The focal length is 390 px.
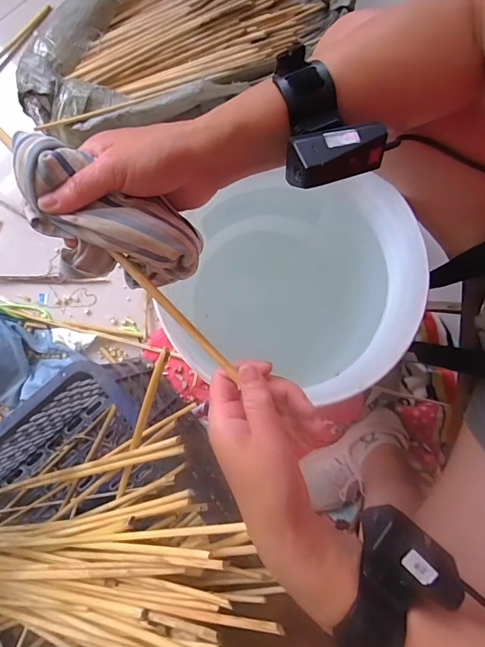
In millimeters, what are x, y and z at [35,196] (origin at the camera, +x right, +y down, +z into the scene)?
(-140, -87, 252)

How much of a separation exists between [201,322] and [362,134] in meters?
0.507

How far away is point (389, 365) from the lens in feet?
1.365

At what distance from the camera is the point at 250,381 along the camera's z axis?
0.286 m

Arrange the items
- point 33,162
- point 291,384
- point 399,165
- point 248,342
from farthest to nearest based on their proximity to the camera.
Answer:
point 248,342 > point 399,165 > point 291,384 > point 33,162

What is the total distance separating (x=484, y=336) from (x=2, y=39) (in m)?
1.354

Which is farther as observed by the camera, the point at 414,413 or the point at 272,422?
the point at 414,413

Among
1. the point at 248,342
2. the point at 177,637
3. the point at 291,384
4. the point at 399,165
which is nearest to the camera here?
the point at 291,384

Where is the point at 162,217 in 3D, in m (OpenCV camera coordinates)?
(-0.058, -0.078, 0.274)

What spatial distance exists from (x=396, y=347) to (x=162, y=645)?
0.384 meters

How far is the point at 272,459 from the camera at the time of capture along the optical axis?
0.280 meters

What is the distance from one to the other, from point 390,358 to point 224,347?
347 mm

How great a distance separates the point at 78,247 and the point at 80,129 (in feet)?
1.906

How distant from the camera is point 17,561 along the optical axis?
596mm

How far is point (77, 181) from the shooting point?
0.805 ft

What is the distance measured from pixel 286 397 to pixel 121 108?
664mm

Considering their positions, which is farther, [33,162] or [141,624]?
[141,624]

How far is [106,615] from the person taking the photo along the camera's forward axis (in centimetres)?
50.1

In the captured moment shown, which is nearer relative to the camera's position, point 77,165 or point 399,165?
point 77,165

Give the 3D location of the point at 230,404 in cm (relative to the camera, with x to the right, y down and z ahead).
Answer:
(-1.0, 5.7, 30.5)

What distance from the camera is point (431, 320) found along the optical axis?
79.3 cm

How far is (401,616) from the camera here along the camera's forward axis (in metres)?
0.293

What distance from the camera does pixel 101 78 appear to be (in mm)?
727
